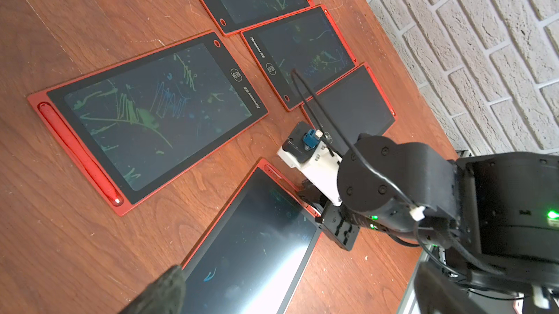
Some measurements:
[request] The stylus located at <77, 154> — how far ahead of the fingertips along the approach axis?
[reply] 14.4 centimetres
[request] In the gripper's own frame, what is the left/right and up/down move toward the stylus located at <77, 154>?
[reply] left: 23.1 centimetres; down: 3.5 centimetres
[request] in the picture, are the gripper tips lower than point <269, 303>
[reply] no
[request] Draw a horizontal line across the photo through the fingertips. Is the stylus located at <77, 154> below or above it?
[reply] above
